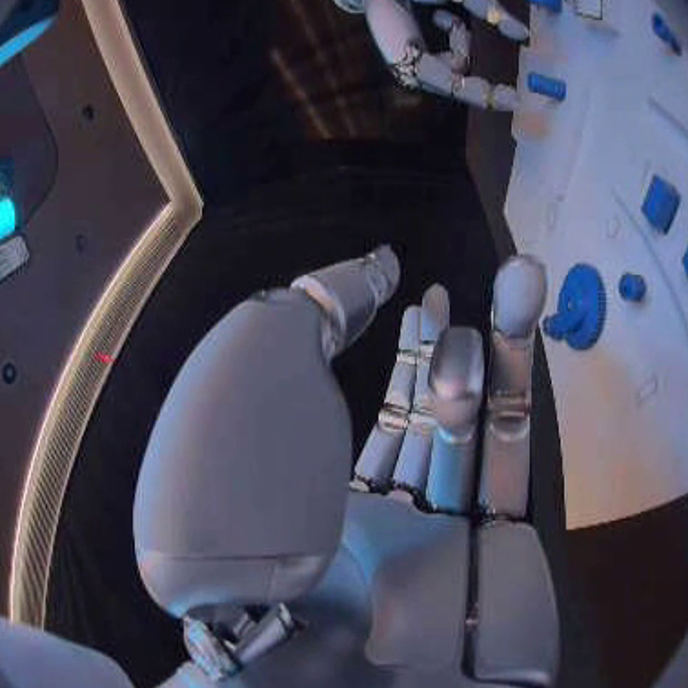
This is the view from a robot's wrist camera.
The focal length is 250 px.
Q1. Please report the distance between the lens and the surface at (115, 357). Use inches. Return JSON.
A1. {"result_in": 38.9}

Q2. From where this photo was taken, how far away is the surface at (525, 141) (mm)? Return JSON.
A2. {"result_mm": 232}

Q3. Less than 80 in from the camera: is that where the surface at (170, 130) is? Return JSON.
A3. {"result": true}

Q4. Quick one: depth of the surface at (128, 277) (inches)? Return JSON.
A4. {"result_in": 40.3}

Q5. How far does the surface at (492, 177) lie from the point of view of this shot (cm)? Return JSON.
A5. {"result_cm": 42.8}

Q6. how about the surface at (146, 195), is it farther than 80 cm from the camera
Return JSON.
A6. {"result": true}

